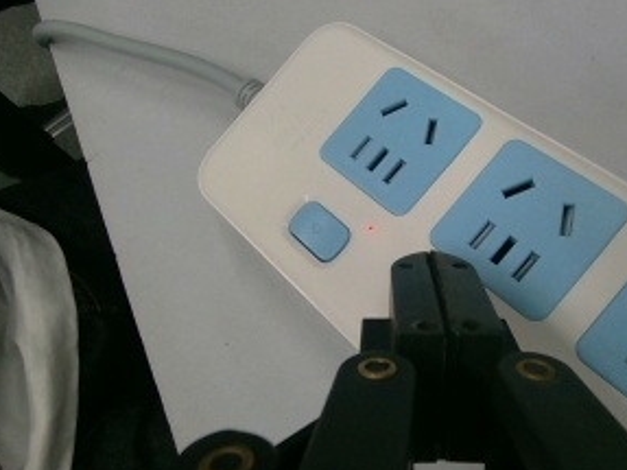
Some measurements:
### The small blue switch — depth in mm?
128 millimetres

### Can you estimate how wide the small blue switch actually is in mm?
11 millimetres

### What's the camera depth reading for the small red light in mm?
123 millimetres

